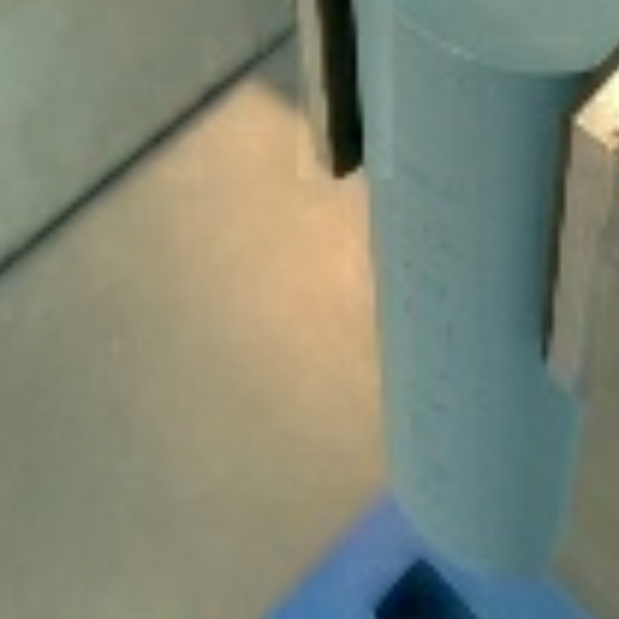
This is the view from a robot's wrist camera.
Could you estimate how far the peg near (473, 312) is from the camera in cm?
13.8 centimeters
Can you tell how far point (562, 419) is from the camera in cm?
15.3 centimeters
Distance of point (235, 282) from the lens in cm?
51.9 centimeters
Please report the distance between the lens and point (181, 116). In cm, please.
58.7 centimeters
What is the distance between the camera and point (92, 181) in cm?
56.1 centimeters
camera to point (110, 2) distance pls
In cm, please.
56.5 centimeters
